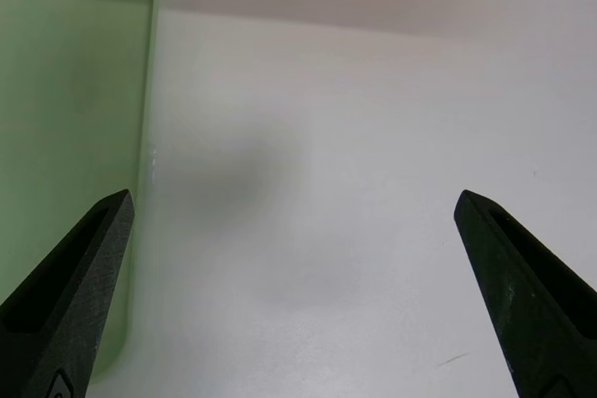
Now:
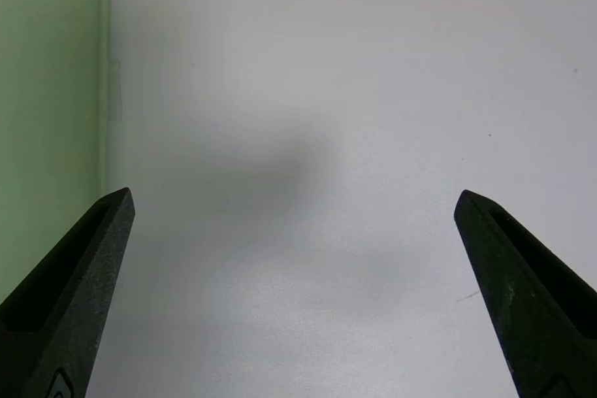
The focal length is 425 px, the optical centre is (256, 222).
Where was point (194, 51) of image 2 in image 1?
[220, 139]
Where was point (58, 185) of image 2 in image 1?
hidden
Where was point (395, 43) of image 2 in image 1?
[390, 143]
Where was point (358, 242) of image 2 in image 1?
[354, 312]
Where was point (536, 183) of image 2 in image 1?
hidden
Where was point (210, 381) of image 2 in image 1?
out of view
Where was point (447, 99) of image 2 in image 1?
[432, 191]
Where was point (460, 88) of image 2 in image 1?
[443, 183]
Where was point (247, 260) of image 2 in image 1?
[257, 324]
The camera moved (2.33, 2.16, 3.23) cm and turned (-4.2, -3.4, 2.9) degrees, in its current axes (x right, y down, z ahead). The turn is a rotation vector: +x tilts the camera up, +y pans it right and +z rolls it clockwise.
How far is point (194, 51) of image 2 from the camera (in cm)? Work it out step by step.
Match in image 1: (220, 139)
Lens distortion: small
Corrected for the turn = (220, 139) rotated by (4.2, 3.4, -2.9) degrees = (240, 108)
Parallax in y = 108 − 51 = 57 px
Pixels from centre = 108 − 222 = -114 px
Depth = (focal length × move down − pixels from centre × move ahead) ÷ parallax = (425 × 2.16 − (-114) × 3.23) ÷ 57 = (918 − (-368.22)) ÷ 57 = 1286.22 ÷ 57 = 22.6 cm
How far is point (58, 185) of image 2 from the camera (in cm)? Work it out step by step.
Match in image 1: hidden, so can't triangulate
Depth by eye ≈ 22.1 cm
